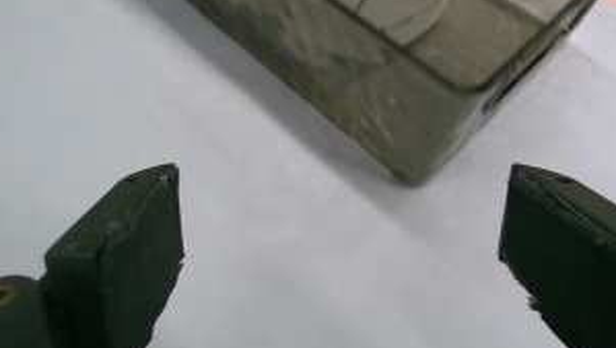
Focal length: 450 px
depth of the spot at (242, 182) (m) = 0.216
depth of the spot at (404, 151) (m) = 0.196
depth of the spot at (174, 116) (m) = 0.232
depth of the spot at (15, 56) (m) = 0.248
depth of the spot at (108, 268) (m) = 0.067
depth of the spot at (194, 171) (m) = 0.218
